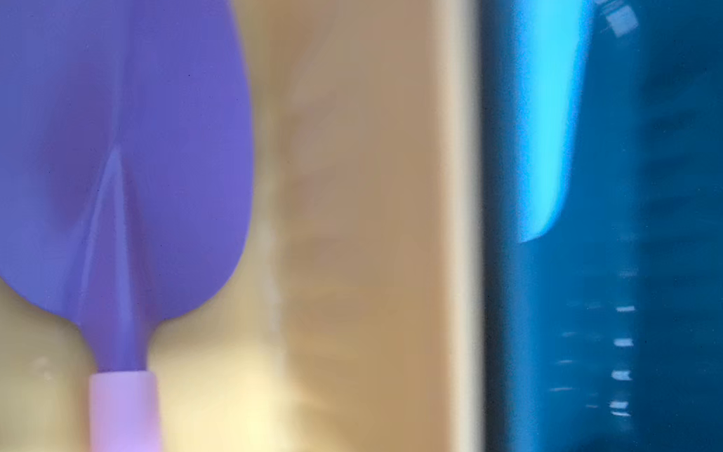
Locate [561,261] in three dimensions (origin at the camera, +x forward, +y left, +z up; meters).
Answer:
(0.238, -0.085, -0.017)

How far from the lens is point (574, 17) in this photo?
0.235m

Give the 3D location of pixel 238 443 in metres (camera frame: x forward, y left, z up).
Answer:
(0.134, 0.037, -0.063)

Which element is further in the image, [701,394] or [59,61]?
[701,394]

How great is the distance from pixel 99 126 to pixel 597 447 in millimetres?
262

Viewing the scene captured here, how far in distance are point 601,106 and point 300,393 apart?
0.621 feet

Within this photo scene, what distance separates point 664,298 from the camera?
26.0 cm

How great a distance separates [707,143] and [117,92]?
0.797ft

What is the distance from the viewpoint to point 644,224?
0.265 metres

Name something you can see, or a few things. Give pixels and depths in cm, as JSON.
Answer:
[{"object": "purple shovel", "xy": [111, 175], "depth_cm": 10.8}]

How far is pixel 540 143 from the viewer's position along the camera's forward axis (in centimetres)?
22.4

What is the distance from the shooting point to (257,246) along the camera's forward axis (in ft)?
0.457

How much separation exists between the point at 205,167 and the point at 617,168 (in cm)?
20.8

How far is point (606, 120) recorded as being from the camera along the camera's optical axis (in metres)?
0.255

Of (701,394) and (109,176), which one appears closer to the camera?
(109,176)

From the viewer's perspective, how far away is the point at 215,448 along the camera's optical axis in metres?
0.129

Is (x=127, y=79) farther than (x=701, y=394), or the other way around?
(x=701, y=394)

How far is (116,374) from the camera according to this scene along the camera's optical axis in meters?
0.105
